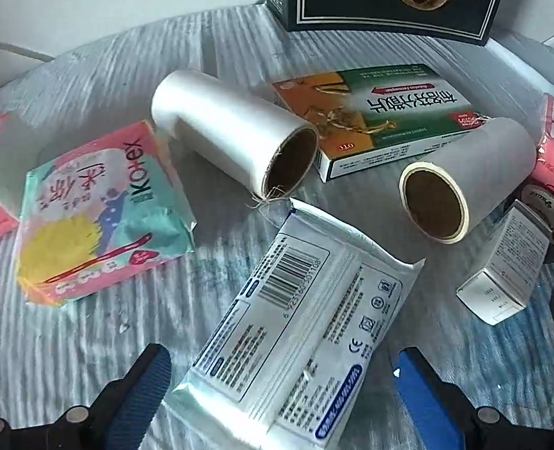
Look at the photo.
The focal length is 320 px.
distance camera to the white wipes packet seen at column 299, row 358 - 11.0 cm.
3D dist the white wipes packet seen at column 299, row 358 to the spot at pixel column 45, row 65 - 48.1 cm.
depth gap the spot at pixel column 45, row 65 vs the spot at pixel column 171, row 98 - 15.1 cm.
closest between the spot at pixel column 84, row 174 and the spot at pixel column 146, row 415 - The spot at pixel column 146, row 415.
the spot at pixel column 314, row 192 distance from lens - 17.7 cm.
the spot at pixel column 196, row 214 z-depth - 17.0 cm.
